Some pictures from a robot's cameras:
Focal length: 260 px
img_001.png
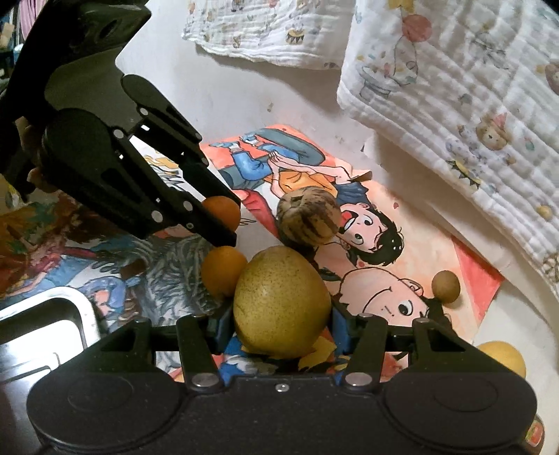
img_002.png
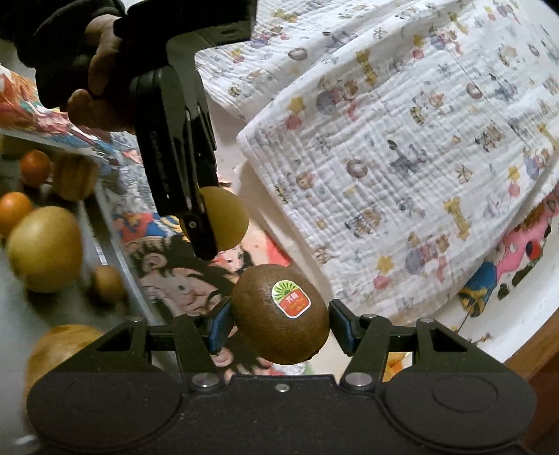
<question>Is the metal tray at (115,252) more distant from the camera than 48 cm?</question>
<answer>No</answer>
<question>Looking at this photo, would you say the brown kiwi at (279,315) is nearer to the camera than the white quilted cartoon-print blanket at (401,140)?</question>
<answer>Yes</answer>
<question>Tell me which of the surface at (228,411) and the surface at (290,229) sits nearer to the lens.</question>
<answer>The surface at (228,411)</answer>
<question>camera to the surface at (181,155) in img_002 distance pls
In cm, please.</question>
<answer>~13.4 cm</answer>
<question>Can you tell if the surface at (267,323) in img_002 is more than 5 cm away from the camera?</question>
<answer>Yes</answer>
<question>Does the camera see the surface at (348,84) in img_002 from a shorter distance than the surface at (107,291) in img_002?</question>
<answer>No</answer>
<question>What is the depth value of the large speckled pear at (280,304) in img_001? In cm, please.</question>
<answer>~11.5 cm</answer>
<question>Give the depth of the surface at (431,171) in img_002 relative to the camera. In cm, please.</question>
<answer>~37.7 cm</answer>
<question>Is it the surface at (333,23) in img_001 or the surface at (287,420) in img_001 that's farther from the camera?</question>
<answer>The surface at (333,23) in img_001</answer>
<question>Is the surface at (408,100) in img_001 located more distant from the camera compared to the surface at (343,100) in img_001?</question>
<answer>No</answer>
